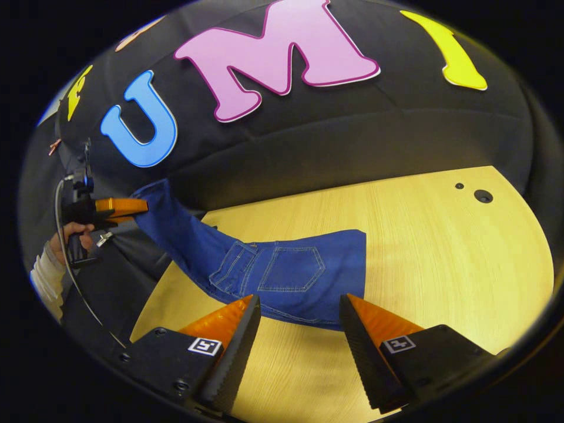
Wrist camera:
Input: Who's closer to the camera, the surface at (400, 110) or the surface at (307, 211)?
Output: the surface at (400, 110)
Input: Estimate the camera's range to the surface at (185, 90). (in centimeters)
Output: approx. 32.2 cm
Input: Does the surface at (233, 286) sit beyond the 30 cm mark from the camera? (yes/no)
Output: yes
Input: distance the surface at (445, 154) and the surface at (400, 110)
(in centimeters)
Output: approx. 19.3 cm
